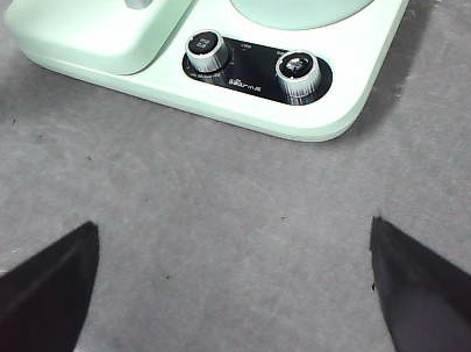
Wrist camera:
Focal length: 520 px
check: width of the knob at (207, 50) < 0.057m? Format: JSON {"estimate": true}
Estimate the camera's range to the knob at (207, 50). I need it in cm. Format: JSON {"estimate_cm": 43.5}
